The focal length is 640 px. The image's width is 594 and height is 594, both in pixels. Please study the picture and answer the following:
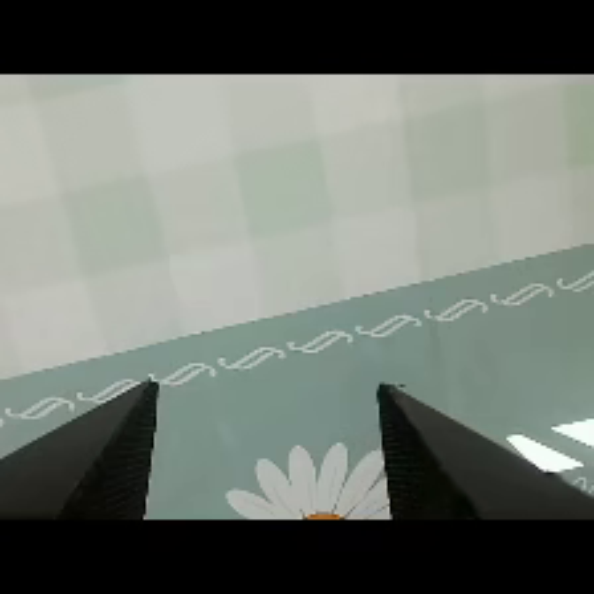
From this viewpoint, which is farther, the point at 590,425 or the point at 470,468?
the point at 590,425

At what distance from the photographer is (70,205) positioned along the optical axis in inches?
11.05

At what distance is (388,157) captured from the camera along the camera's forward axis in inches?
11.44

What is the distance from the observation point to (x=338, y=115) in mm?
283

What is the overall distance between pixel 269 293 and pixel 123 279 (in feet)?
0.222

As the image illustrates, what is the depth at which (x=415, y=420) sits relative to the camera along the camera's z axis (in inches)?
3.85

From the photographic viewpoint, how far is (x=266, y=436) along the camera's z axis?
32.0 cm

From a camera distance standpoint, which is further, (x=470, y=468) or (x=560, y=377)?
(x=560, y=377)

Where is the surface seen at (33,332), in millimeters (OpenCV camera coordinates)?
(-112, 12, 294)

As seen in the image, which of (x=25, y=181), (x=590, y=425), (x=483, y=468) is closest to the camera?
(x=483, y=468)

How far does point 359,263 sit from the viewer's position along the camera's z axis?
302 mm

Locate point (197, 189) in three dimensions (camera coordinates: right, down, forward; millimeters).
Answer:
(-35, -53, 285)

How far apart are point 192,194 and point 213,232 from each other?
0.75 inches

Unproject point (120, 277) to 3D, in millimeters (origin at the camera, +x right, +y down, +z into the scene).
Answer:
(-71, -14, 291)

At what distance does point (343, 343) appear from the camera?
312 millimetres

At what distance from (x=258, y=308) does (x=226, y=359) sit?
29 millimetres

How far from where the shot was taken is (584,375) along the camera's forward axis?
1.086 feet

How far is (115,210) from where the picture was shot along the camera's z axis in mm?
283

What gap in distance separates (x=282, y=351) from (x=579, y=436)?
0.168 m

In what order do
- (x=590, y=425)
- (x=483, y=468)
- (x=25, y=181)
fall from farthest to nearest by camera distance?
(x=590, y=425), (x=25, y=181), (x=483, y=468)

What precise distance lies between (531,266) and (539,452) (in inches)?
4.03

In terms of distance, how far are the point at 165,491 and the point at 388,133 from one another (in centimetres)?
20.5

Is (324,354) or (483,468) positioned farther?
(324,354)
